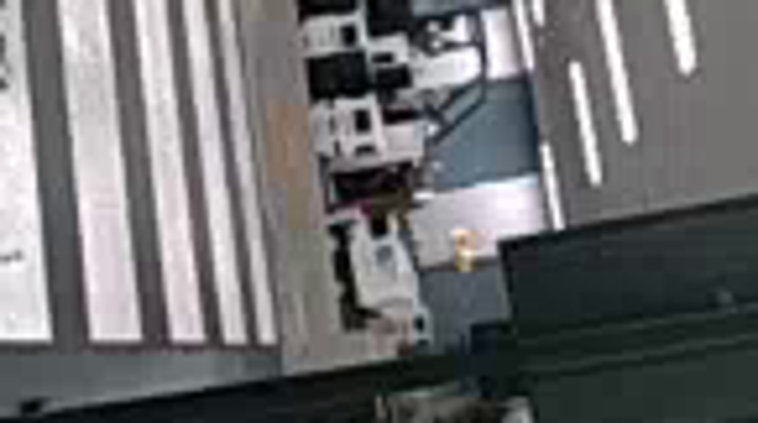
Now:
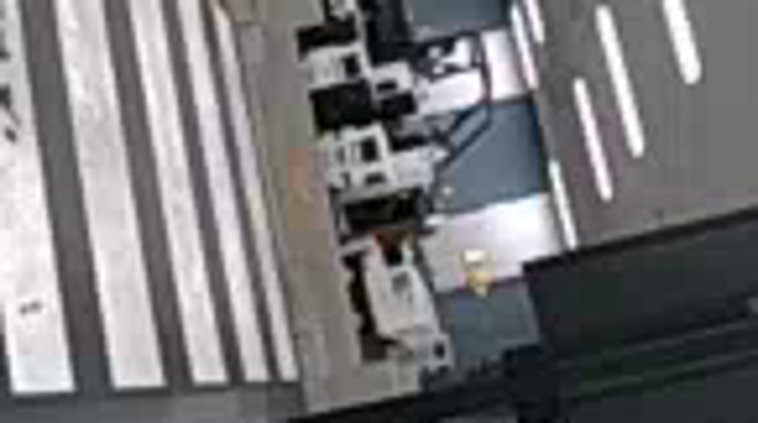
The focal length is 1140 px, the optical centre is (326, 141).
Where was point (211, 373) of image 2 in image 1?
[190, 331]
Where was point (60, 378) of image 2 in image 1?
[37, 327]
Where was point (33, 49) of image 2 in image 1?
[30, 0]
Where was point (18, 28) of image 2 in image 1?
out of view
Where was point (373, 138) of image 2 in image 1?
[367, 109]
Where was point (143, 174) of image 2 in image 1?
[133, 131]
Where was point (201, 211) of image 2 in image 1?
[189, 171]
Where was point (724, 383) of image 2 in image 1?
[687, 370]
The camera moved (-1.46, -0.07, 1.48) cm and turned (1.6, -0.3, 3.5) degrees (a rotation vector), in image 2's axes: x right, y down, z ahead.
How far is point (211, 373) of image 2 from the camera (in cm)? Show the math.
Same point in image 1: (190, 331)
Lens distortion: small
Without the rotation = (190, 331) rotated by (-1.6, 0.3, -3.5) degrees = (208, 372)
Parallax in x = 208 - 211 = -3 px, too small to triangulate
Estimated depth ≈ 454.2 cm
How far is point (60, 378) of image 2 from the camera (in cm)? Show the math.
Same point in image 1: (37, 327)
Lens distortion: small
Without the rotation = (37, 327) rotated by (-1.6, 0.3, -3.5) degrees = (55, 377)
Parallax in x = 55 - 60 = -5 px, too small to triangulate
Estimated depth ≈ 295.9 cm
